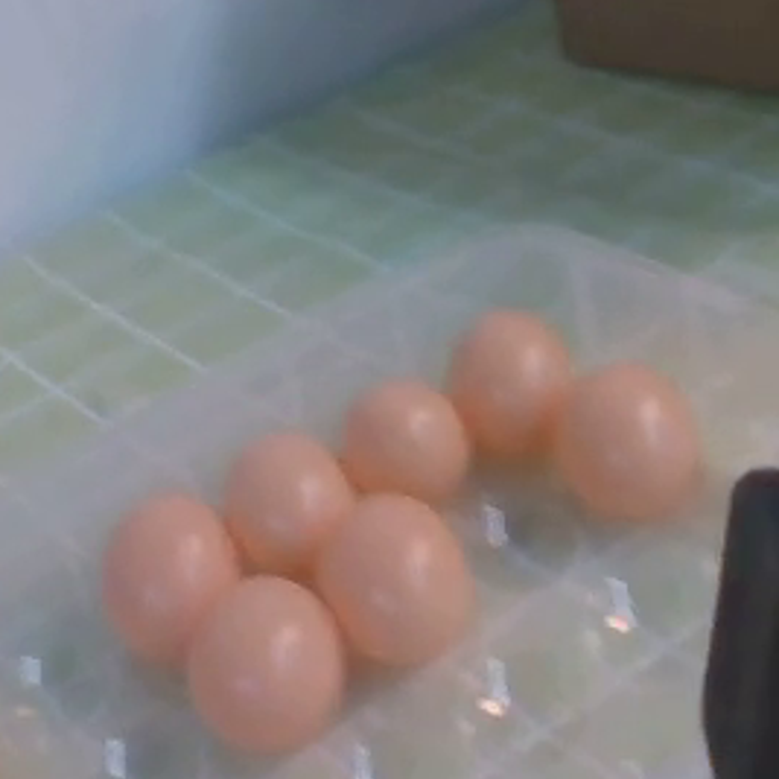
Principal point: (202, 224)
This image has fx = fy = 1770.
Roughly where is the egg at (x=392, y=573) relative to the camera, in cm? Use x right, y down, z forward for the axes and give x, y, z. 5.3, 9.6, 48.8
